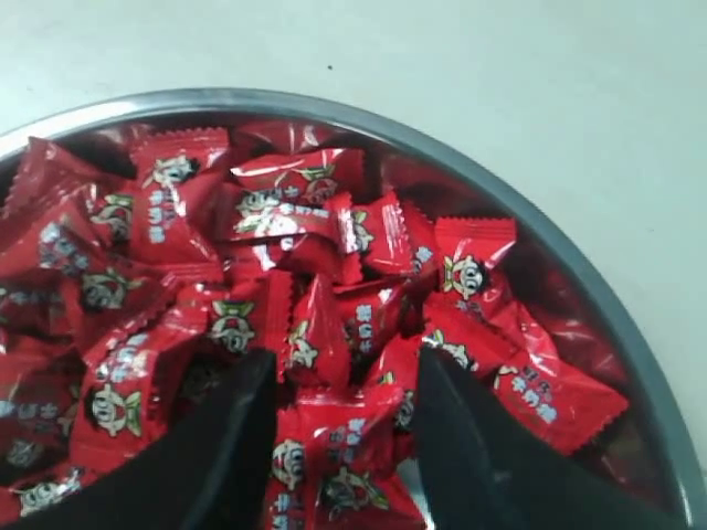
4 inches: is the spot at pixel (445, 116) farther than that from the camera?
yep

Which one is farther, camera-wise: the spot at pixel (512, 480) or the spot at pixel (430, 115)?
spot at pixel (430, 115)

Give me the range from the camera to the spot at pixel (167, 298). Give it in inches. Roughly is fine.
6

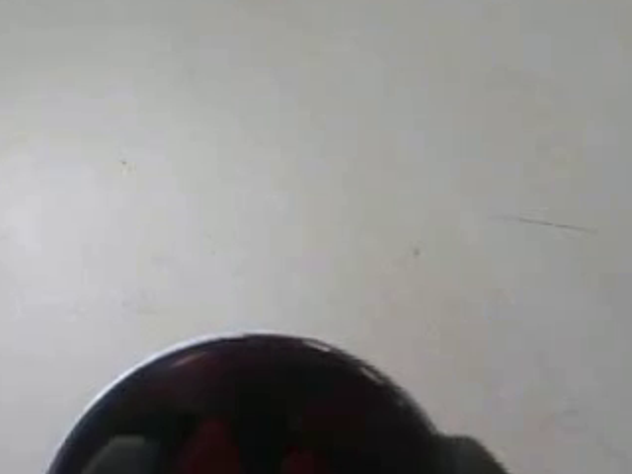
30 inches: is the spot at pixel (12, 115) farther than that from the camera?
nope

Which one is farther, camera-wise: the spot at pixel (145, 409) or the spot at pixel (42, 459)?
spot at pixel (42, 459)

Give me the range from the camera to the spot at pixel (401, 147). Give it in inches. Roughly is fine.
11

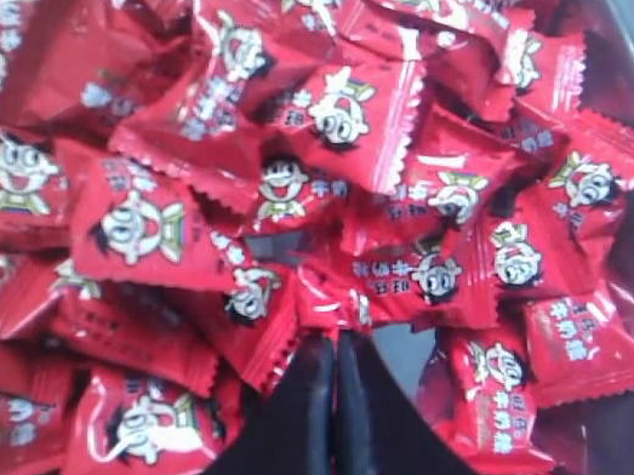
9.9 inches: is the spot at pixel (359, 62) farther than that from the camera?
nope

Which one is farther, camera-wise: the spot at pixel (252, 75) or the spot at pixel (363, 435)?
spot at pixel (252, 75)

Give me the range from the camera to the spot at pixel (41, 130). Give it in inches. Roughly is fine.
5

